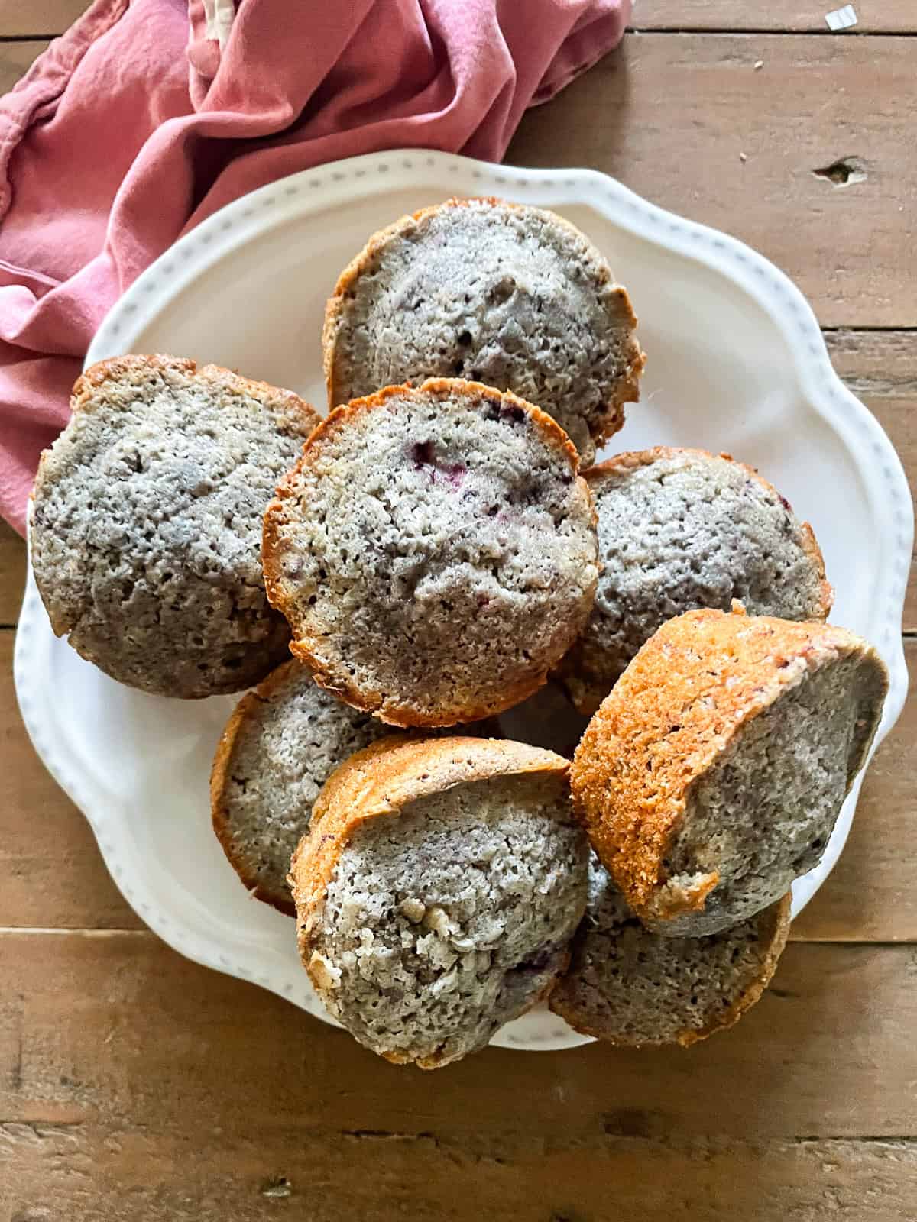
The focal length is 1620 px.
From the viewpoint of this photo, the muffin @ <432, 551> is 13.3 in away.
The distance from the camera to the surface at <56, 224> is 16.7 in.
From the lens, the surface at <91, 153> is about 16.8 in away.
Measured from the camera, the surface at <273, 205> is 15.4 in away.
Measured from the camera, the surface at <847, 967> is 16.3 in away.
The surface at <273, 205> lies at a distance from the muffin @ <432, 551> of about 4.3 in.
